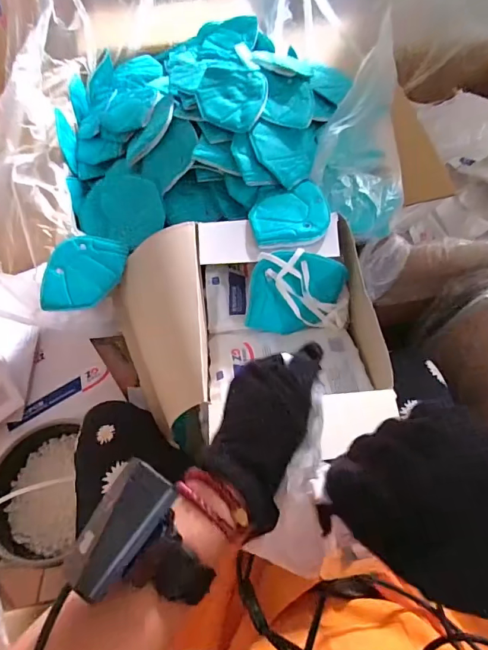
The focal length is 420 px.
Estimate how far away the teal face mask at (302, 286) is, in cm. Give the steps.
Endpoints: (247, 292), (347, 291)
Actual span ≈ 12.7 cm
Span in the image = sqrt((347 - 247)^2 + (292 - 291)^2) = 100 px
Distance = focal length * actual span / span in the image = 420 * 12.7 / 100 = 53.3 cm
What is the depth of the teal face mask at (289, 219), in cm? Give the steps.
Endpoints: (252, 233), (328, 206)
Actual span ≈ 10.6 cm
Span in the image = sqrt((328 - 252)^2 + (233 - 206)^2) = 81 px
Distance = focal length * actual span / span in the image = 420 * 10.6 / 81 = 55.0 cm
